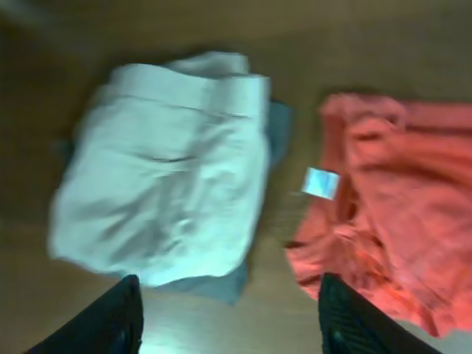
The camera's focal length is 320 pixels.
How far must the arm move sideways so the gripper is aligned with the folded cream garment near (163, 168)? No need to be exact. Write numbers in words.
Eighty-seven millimetres to the left.
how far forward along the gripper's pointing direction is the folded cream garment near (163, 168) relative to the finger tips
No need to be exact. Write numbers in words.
Two hundred ninety-six millimetres.
